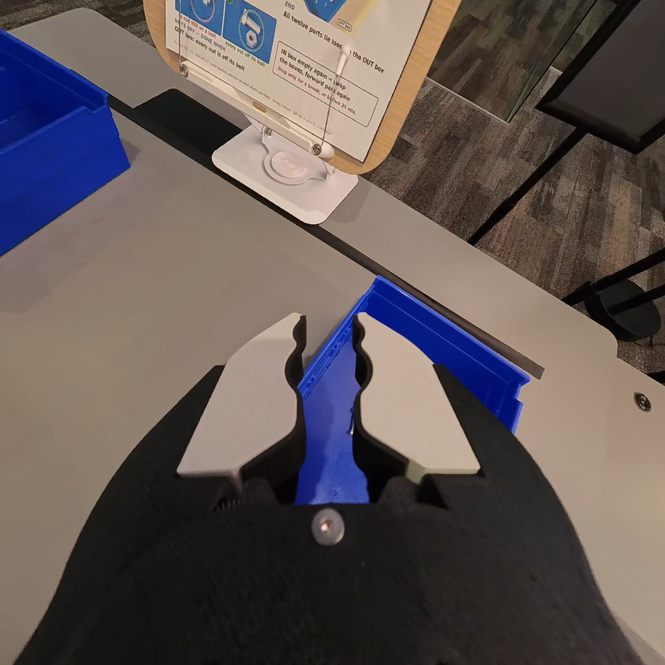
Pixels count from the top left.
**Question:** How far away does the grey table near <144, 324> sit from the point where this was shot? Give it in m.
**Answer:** 0.358m

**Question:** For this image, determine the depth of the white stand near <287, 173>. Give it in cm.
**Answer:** 48.7cm

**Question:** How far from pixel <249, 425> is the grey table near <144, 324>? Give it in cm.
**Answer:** 36.1cm

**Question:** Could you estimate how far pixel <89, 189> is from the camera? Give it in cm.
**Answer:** 40.3cm

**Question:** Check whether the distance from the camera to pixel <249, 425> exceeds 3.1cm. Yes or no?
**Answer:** yes

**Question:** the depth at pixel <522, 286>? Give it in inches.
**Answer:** 20.2in

